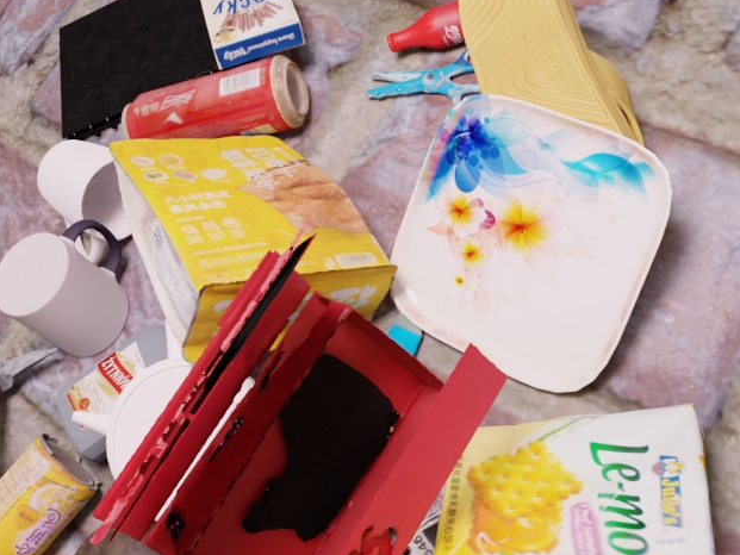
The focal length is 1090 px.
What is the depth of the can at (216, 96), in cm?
100.7
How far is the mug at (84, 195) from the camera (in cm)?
103.1
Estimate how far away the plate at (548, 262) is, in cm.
79.0
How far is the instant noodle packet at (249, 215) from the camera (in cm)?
87.7
